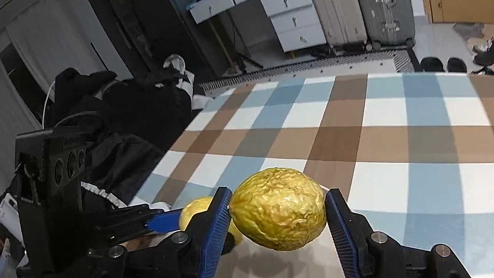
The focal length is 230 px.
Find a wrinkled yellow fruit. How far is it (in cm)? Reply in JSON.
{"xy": [279, 209], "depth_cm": 10.2}
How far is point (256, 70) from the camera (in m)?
1.901
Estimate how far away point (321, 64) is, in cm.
150.9
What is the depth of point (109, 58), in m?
2.287
